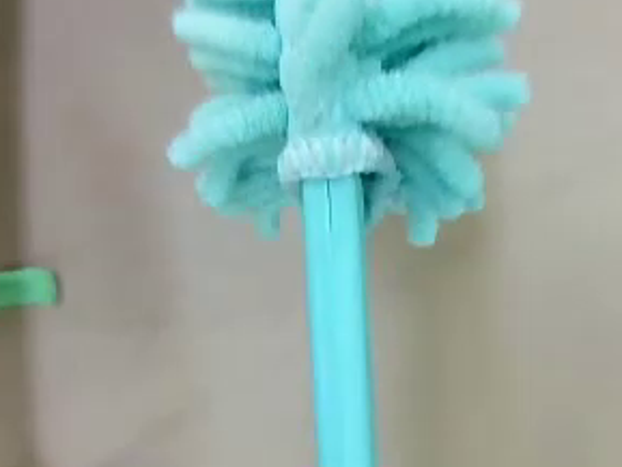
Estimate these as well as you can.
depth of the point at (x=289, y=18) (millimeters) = 116
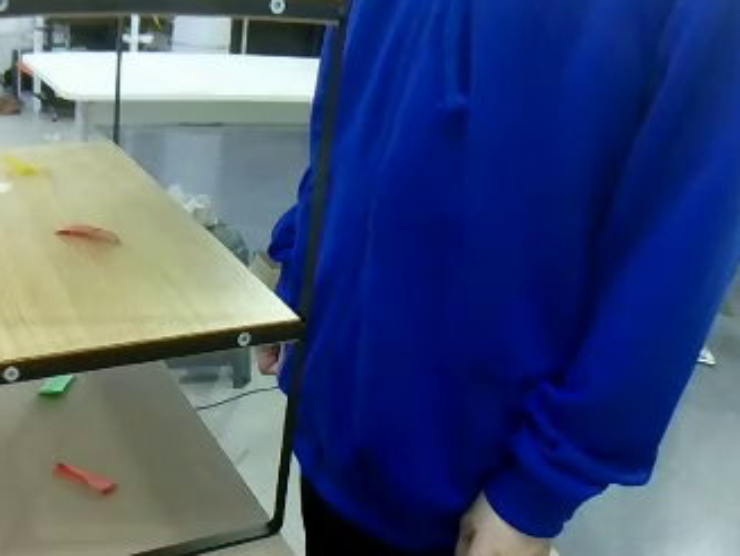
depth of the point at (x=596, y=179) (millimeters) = 483
